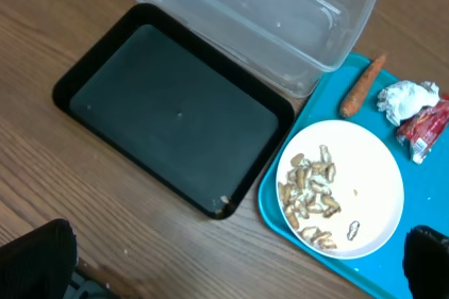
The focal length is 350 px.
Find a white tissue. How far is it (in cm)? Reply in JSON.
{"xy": [404, 96], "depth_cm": 51.1}
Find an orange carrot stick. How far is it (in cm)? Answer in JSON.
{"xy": [352, 103], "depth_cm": 50.5}
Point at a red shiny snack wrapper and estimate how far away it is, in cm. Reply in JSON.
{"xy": [421, 130], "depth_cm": 51.4}
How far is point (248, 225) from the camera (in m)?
0.452
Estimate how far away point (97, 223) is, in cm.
41.9
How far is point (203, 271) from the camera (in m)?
0.427
